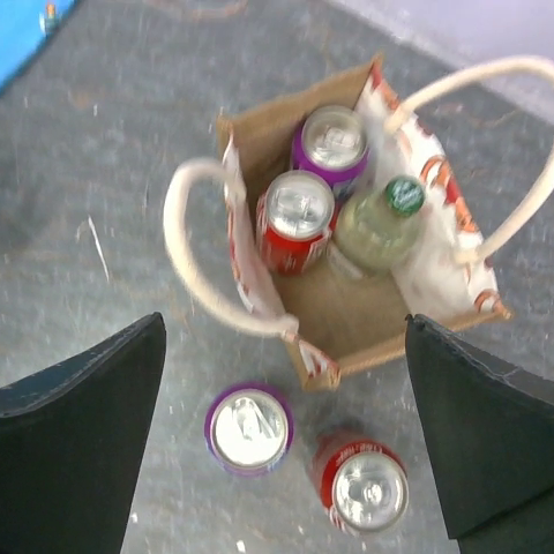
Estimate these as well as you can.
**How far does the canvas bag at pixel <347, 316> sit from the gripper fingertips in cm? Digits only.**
30

